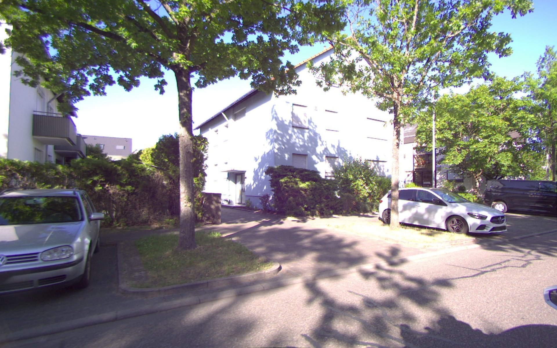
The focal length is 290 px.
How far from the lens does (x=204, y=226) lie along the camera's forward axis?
9913 millimetres

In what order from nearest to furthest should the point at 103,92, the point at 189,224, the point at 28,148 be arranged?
the point at 189,224
the point at 103,92
the point at 28,148

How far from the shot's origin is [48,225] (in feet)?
14.2

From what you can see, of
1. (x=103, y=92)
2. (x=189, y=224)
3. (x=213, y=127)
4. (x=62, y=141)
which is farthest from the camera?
(x=213, y=127)

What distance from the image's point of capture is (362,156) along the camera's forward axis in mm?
19122

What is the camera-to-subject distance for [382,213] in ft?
39.8

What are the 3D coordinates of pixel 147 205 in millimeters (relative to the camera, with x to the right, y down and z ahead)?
(-4510, 962, 9670)

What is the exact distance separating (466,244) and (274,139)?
10119mm

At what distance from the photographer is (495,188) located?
1721cm

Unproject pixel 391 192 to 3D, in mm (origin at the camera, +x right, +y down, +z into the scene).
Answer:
(3792, 536, 9736)

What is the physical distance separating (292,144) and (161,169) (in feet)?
26.5

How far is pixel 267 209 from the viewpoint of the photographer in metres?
15.2

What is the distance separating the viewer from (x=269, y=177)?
51.8 feet

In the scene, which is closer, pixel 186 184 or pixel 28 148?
pixel 186 184

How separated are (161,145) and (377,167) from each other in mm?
14586

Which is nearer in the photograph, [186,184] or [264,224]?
[186,184]

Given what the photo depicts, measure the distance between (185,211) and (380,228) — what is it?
646 centimetres

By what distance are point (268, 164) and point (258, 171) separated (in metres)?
1.30

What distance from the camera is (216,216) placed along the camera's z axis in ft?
35.6

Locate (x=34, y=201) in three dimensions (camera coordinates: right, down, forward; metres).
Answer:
(-4.24, 0.43, 4.93)

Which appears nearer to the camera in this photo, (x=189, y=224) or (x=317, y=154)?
(x=189, y=224)

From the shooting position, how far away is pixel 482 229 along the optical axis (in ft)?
29.9

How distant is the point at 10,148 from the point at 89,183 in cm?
431
